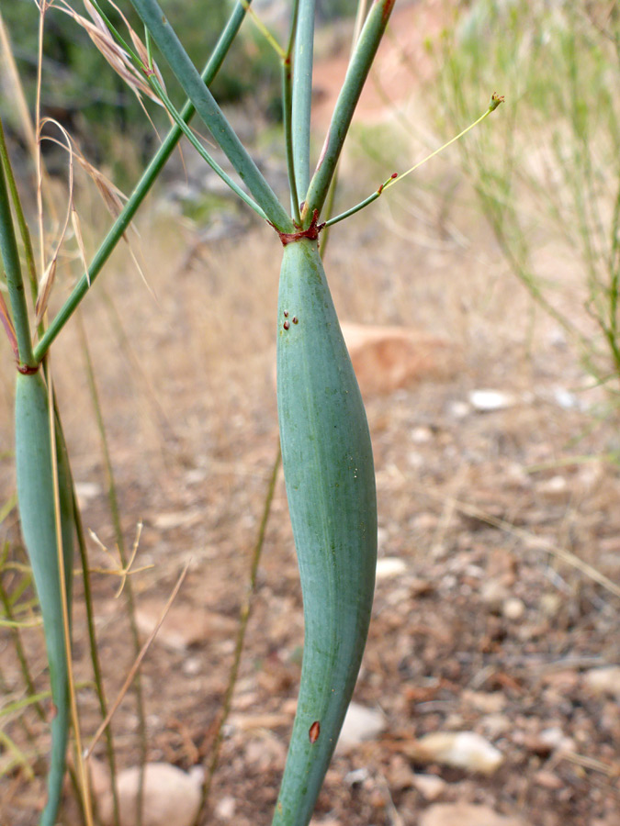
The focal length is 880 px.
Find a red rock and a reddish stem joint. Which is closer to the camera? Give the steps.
Red rock: pixel (397, 356), depth ≈ 103.8 cm
Reddish stem joint: pixel (302, 232), depth ≈ 20.5 cm
Comparison: 20.5 < 103.8
Closer to the camera: reddish stem joint
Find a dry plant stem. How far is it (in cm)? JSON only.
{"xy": [136, 664], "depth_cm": 27.2}
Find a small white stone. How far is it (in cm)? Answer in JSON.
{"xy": [460, 751], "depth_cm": 47.3}
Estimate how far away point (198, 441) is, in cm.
98.0
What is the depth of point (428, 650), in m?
0.564
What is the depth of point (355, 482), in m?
0.208
